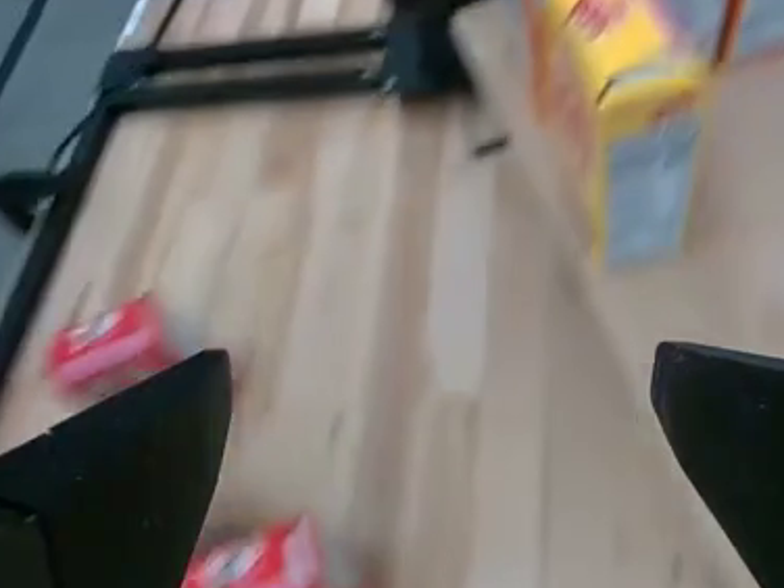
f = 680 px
Is the orange box @ (x=772, y=11) or the yellow box @ (x=628, y=69) located farther from the gripper's fingertips?

orange box

which direction in depth does the red box @ (x=113, y=349) travel to get to the yellow box @ (x=628, y=69): farther from the camera or closer to it?

closer

With respect to the picture, does the orange box @ (x=772, y=11) head down or up to reach the red box @ (x=113, y=349)?

down

camera fixed. does the red box @ (x=113, y=349) move left or right to get centred horizontally?

right

